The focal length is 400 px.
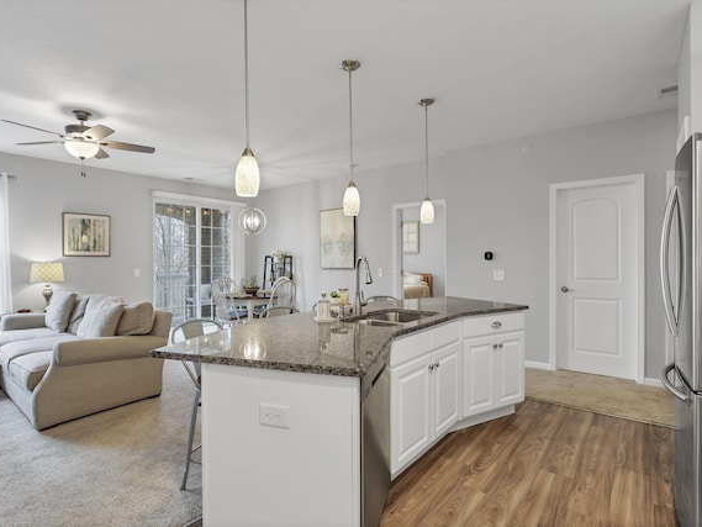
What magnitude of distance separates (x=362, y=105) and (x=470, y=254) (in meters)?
2.35

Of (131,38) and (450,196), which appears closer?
(131,38)

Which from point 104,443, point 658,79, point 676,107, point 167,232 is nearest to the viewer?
point 104,443

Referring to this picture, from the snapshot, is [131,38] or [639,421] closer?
[131,38]

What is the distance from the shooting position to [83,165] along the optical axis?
5436mm

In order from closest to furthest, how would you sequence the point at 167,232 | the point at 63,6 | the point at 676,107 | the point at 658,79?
1. the point at 63,6
2. the point at 658,79
3. the point at 676,107
4. the point at 167,232

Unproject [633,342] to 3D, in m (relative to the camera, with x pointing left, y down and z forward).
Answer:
(-2.81, 0.79, 4.11)

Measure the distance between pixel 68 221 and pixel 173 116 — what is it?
284cm

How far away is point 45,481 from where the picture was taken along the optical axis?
2.24m

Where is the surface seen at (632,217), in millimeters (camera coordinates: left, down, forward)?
(-2783, -451, 4081)

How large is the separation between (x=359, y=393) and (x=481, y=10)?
7.06 feet

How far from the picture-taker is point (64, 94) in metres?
3.20

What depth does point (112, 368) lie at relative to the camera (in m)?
3.33

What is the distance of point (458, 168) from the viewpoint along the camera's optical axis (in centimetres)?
509

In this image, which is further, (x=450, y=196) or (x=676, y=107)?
(x=450, y=196)

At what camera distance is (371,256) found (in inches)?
245

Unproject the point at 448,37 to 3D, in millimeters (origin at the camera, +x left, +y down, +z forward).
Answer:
(-604, -1405, 2529)

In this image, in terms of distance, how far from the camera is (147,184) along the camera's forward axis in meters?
6.31

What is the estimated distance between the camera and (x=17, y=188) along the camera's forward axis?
16.4ft

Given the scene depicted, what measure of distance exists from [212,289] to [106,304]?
225cm

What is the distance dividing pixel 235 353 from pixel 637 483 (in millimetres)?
2292

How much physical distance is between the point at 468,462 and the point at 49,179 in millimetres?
5966

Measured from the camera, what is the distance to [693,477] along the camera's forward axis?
5.18 ft
